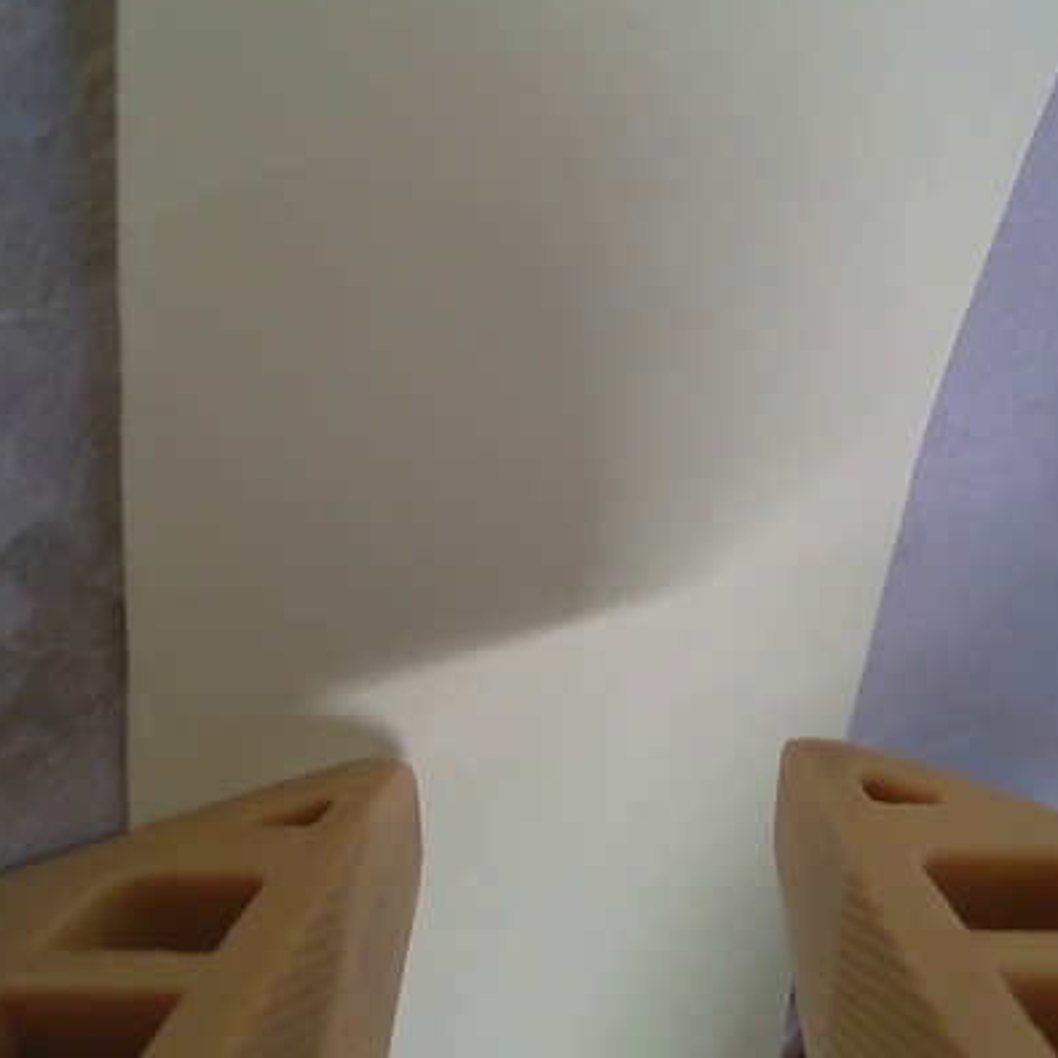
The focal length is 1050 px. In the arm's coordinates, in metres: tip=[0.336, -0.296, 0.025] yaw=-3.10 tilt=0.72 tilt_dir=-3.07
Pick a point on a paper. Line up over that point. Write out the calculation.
Paper: pixel (579, 119)
Spot straight below the gripper: (513, 731)
Gap right in the image: about 0.006 m
Gap up in the image: about 0.058 m
Image right, in the arm's axes = (cos(yaw), sin(yaw)) = (cos(-3.10), sin(-3.10)) = (-0.999, -0.042)
Image up, in the arm's axes = (-sin(yaw), cos(yaw)) = (0.042, -0.999)
Move = gap right * image right + gap up * image up = 0.006 * (-0.999, -0.042) + 0.058 * (0.042, -0.999) = (-0.004, -0.058) m
Target = tip + move = (0.336, -0.296) + (-0.004, -0.058) = (0.332, -0.354) m
Length of the move = sqrt((-0.004)^2 + (-0.058)^2) = 0.058 m
Lined up to begin with (within 0.02 m)? 0.058 >= 0.02, so no
